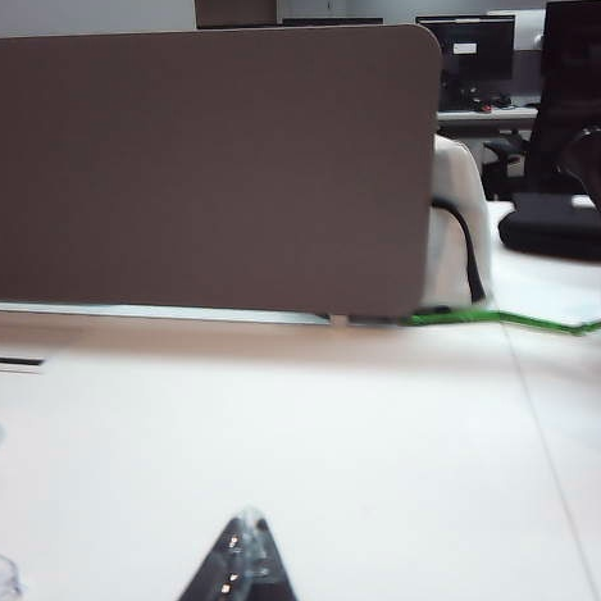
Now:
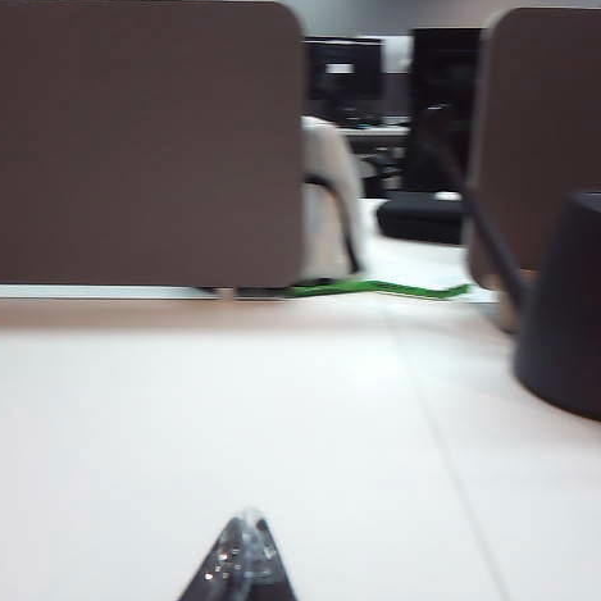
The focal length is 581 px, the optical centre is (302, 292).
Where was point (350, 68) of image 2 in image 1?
[476, 48]
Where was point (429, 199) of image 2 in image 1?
[563, 207]
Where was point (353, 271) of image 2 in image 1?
[475, 299]
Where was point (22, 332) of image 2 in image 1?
[148, 356]
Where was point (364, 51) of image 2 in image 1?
[493, 29]
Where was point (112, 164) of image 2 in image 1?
[233, 193]
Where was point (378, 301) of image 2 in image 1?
[502, 335]
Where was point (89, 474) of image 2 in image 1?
[205, 527]
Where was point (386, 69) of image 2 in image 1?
[517, 47]
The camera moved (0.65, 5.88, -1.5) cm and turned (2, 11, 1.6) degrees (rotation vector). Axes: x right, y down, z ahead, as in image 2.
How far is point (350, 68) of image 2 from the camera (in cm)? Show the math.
In image 1: (476, 48)
Lens distortion: small
Corrected for the turn = (476, 48) rotated by (-2, -11, -1.6) degrees = (352, 77)
Shift in y = 77 - 68 = 9 px, too small to triangulate
Depth ≈ 357.6 cm
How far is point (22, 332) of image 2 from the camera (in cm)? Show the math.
In image 1: (148, 356)
Lens distortion: small
Corrected for the turn = (148, 356) rotated by (-2, -11, -1.6) degrees = (22, 388)
Shift in y = 388 - 332 = 56 px
Pixels from centre = 388 - 292 = 96 px
Depth = (focal length · move down - pixels from centre · move ahead) / shift = (581 · 5.88 - 96 · (-1.5)) / 56 = (3416.28 - (-144)) / 56 = 3560.28 / 56 = 63.6 cm
